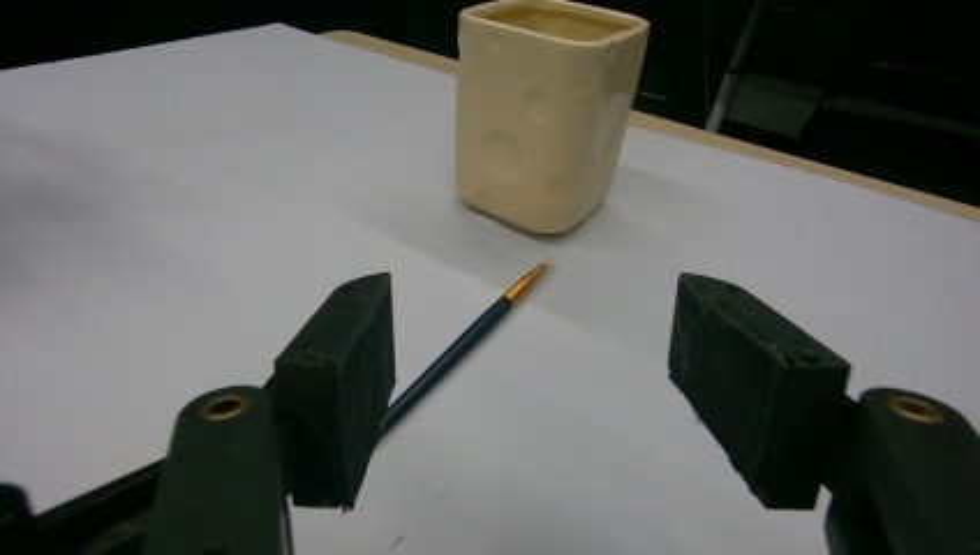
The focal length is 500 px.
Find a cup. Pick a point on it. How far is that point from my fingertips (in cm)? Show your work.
Where the fingertips would meet: at (528, 306), depth ≈ 11.2 cm
Cup: at (553, 52), depth ≈ 22.5 cm
Ahead = object depth - fingertip depth = 22.5 - 11.2 = 11.3 cm
Right of the fingertips ≈ 2.0 cm
Down from the fingertips ≈ -10.7 cm
Total distance = √(ahead² + right² + down²) = √(11.3² + 2.0² + (-10.7)²) = 15.7 cm
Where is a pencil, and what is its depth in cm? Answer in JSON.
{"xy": [495, 313], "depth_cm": 23.3}
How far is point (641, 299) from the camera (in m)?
0.253
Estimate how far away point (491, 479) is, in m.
0.173
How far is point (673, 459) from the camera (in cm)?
18.4
